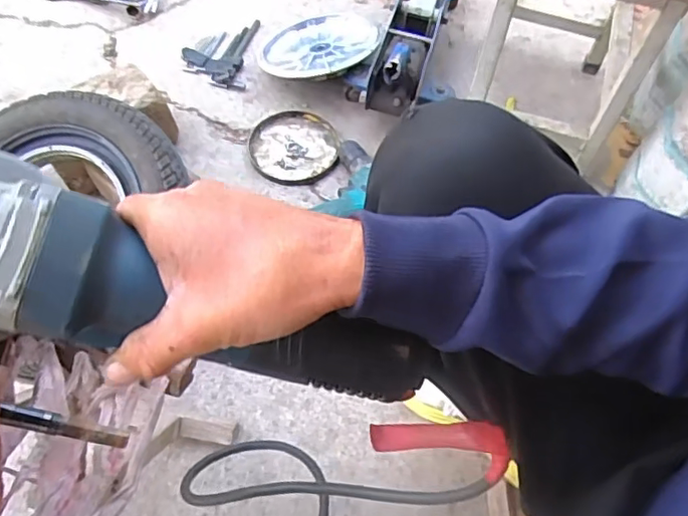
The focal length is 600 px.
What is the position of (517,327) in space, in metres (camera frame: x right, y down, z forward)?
(0.083, 0.033, 0.284)

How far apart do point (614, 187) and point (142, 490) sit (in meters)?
0.813

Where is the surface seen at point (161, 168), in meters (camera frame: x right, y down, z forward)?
(-0.219, -0.108, 0.713)

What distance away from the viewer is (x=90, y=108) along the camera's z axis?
746 mm

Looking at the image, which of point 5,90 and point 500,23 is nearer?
point 500,23

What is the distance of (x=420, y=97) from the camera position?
951 mm

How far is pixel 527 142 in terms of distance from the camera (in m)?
0.358

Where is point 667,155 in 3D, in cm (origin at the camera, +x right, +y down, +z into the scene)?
(42.9, -13.7, 79.2)

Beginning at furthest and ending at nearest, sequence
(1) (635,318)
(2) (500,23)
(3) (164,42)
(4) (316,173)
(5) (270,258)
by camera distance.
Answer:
(3) (164,42) > (4) (316,173) > (2) (500,23) > (1) (635,318) > (5) (270,258)

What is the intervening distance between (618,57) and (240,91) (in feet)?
1.975

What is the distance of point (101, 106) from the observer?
749 millimetres

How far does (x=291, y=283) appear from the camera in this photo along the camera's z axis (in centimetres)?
26.0

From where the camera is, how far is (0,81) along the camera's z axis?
1.011 m

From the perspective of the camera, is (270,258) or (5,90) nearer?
(270,258)

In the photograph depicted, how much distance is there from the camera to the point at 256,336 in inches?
10.54

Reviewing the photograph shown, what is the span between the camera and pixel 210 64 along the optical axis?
103.8 centimetres

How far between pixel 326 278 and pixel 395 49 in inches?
28.78

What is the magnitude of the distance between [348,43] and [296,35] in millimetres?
111

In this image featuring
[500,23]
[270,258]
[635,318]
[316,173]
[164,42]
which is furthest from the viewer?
[164,42]

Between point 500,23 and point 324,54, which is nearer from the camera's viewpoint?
point 500,23

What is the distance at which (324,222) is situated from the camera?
27.4 centimetres

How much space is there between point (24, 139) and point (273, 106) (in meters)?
0.392

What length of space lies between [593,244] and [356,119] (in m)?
0.731
